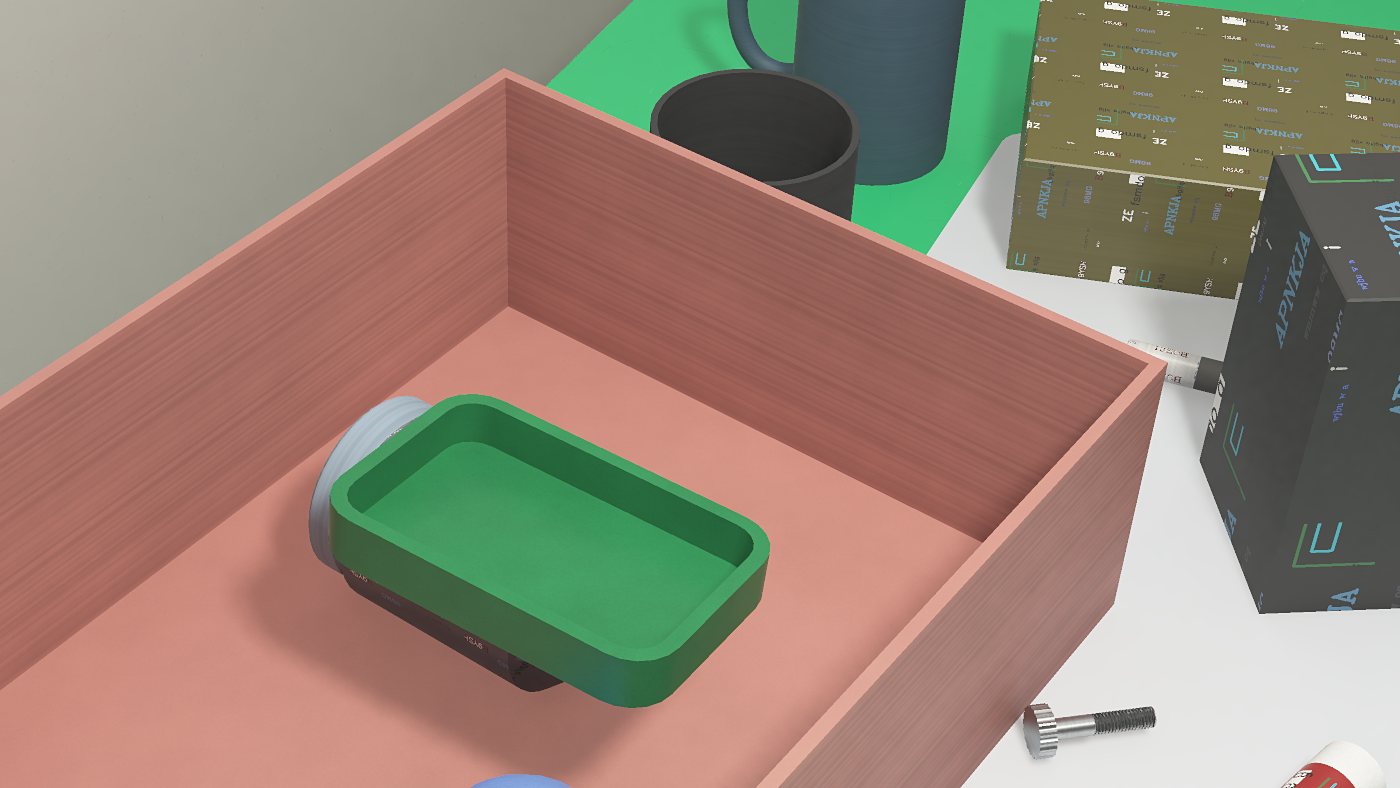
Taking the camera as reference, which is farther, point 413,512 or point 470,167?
point 470,167

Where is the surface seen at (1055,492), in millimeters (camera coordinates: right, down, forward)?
(117, 32, 769)

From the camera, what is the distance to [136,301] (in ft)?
4.22

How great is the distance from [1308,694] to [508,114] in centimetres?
38.7

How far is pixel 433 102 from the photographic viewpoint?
5.043 feet

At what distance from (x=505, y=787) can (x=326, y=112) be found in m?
0.76

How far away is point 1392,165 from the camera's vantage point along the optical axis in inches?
33.82

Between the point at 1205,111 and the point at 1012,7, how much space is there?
8.19 inches

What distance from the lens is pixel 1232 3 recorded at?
4.094 feet

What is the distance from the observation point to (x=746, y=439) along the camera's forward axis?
3.130 ft

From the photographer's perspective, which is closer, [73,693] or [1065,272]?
[73,693]

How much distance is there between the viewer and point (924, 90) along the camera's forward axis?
107.6 cm

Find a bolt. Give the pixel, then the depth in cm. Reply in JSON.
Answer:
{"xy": [1077, 726], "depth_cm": 82.9}

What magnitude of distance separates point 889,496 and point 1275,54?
1.055ft

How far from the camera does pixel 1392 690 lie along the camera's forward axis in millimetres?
866

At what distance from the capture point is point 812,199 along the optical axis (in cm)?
95.4

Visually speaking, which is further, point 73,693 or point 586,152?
point 586,152

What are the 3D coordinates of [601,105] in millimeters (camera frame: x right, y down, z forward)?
(-48, -142, 1145)
